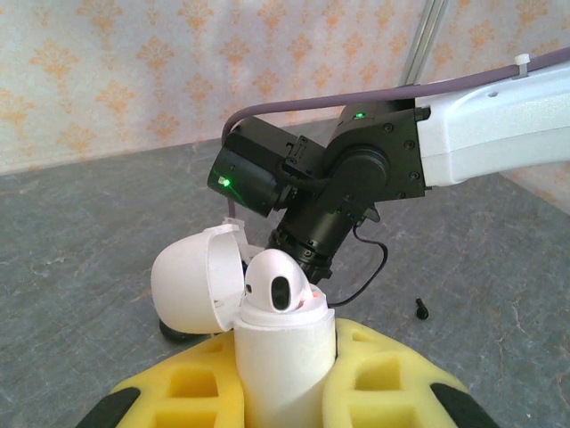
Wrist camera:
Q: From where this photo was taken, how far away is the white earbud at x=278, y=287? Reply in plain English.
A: The distance between the camera and the white earbud at x=278, y=287 comes out to 6.5 cm.
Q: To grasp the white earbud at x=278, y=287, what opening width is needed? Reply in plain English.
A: The true width of the white earbud at x=278, y=287 is 1.2 cm.
